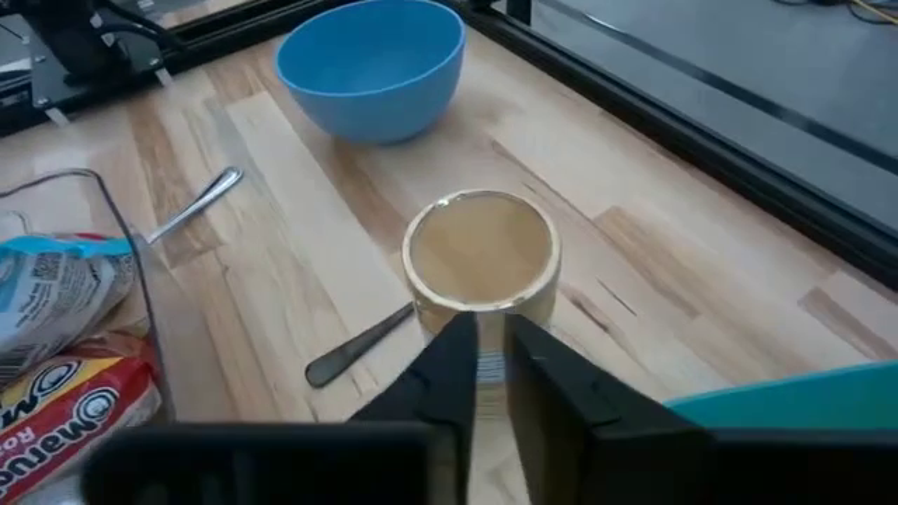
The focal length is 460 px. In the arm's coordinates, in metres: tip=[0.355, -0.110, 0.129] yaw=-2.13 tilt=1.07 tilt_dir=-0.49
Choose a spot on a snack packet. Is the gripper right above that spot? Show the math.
Snack packet: at (66, 272)
Spot straight below the gripper: (505, 485)
Error right in the image ≈ -0.170 m
Error up in the image ≈ 0.055 m
Image right, in the arm's axes = (cos(yaw), sin(yaw)) = (cos(-2.13), sin(-2.13)) = (-0.531, -0.848)
Image up, in the arm's axes = (-sin(yaw), cos(yaw)) = (0.848, -0.531)
Move = error right × image right + error up × image up = -0.170 × (-0.531, -0.848) + 0.055 × (0.848, -0.531) = (0.137, 0.115) m
New position = tip + move = (0.355, -0.110) + (0.137, 0.115) = (0.492, 0.005) m
Length of the move = √(0.137² + 0.115²) = 0.179 m
Lined up (within 0.02 m)? 0.179 ≥ 0.02, so no
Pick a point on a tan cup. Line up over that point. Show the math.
Tan cup: at (481, 243)
Spot straight below the gripper: (505, 485)
Error right in the image ≈ -0.002 m
Error up in the image ≈ 0.066 m
Image right, in the arm's axes = (cos(yaw), sin(yaw)) = (cos(-2.13), sin(-2.13)) = (-0.531, -0.848)
Image up, in the arm's axes = (-sin(yaw), cos(yaw)) = (0.848, -0.531)
Move = error right × image right + error up × image up = -0.002 × (-0.531, -0.848) + 0.066 × (0.848, -0.531) = (0.057, -0.033) m
New position = tip + move = (0.355, -0.110) + (0.057, -0.033) = (0.412, -0.143) m
Length of the move = √(0.057² + (-0.033)²) = 0.066 m
Lined up before the move (within 0.02 m)? 0.066 ≥ 0.02, so no
